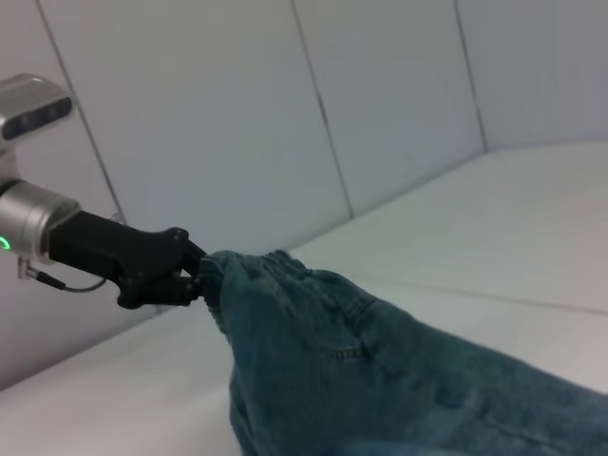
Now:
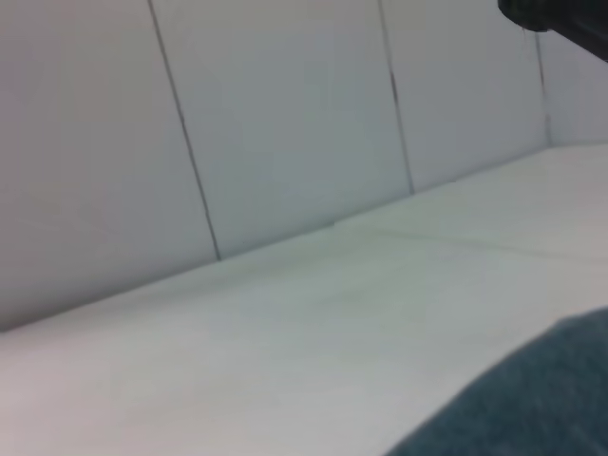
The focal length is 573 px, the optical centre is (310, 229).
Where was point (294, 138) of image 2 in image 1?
[225, 177]
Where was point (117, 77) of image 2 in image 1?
[30, 142]
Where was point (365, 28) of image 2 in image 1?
[286, 60]
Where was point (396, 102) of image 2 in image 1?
[326, 127]
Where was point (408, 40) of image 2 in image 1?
[331, 65]
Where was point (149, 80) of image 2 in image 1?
[65, 140]
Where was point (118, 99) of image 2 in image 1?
[33, 163]
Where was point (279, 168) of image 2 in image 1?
[213, 209]
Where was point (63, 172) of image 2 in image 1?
out of view
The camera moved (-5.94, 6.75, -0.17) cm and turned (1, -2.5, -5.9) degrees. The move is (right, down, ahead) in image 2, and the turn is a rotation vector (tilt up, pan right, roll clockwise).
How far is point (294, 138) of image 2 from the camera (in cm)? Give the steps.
In image 1: (225, 177)
Lens distortion: small
With the camera's turn undone = (225, 177) rotated by (-1, 2.5, 5.9) degrees = (256, 180)
Disparity in y = 180 - 138 = 42 px
Pixels from centre = 180 - 229 = -49 px
Depth = (focal length * move down - pixels from centre * move ahead) / disparity = (573 * 6.75 - (-49) * (-0.17)) / 42 = (3867.75 - 8.33) / 42 = 3859.42 / 42 = 91.9 cm
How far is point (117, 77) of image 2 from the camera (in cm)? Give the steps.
In image 1: (30, 142)
Lens distortion: small
With the camera's turn undone = (30, 142) rotated by (-1, 2.5, 5.9) degrees = (71, 127)
Disparity in y = 127 - 77 = 50 px
Pixels from centre = 127 - 229 = -102 px
Depth = (focal length * move down - pixels from centre * move ahead) / disparity = (573 * 6.75 - (-102) * (-0.17)) / 50 = (3867.75 - 17.34) / 50 = 3850.41 / 50 = 77.0 cm
